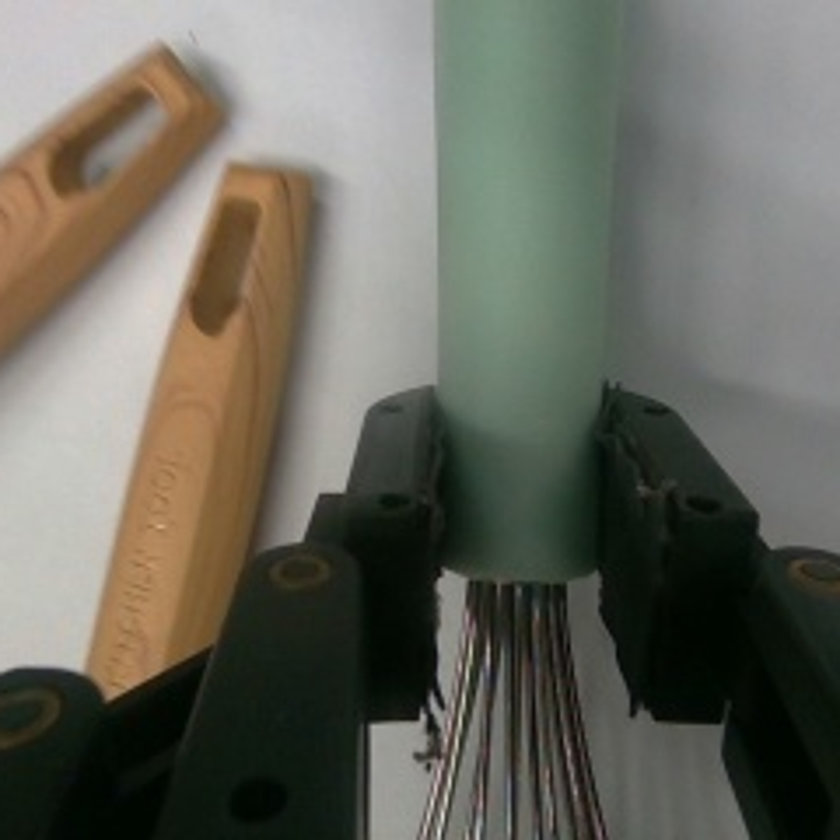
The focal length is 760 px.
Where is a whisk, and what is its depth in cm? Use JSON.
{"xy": [526, 50], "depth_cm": 8.1}
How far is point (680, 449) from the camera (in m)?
0.08
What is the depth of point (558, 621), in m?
0.10
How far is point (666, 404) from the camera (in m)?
0.12
